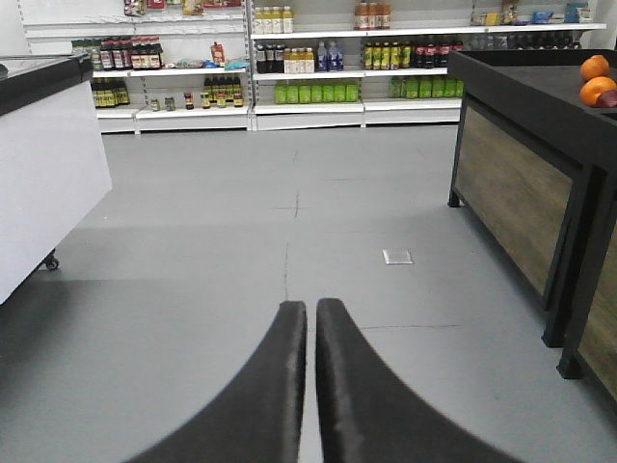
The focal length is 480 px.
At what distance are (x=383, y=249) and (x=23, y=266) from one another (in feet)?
4.442

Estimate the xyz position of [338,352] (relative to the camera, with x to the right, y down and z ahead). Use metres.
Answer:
(0.006, 0.026, 0.091)

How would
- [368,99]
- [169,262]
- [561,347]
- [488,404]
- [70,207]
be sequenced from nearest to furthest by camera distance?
1. [488,404]
2. [561,347]
3. [70,207]
4. [169,262]
5. [368,99]

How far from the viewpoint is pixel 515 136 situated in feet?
5.416

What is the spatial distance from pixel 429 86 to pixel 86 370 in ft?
11.372

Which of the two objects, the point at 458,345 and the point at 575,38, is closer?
the point at 458,345

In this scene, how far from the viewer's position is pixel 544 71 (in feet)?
6.609

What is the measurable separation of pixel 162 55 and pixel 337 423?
4416 mm

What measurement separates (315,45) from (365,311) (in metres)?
2.876

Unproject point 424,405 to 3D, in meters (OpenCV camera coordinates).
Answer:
(0.018, 0.029, 0.073)

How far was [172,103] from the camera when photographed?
12.928 feet

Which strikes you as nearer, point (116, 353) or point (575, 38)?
point (116, 353)

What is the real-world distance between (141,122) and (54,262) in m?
2.119

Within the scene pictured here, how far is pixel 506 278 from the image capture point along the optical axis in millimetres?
1855

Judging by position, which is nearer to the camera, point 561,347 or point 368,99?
point 561,347

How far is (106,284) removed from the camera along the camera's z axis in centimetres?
191.7

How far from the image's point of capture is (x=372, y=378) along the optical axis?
82mm

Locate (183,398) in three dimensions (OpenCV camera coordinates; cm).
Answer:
(-34.4, 51.7, 136.0)

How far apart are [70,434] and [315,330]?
4.662ft

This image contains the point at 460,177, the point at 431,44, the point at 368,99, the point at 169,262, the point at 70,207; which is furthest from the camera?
the point at 368,99

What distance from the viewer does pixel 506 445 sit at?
46.52 inches

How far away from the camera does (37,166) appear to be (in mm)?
1404

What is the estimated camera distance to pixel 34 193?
4.544 ft
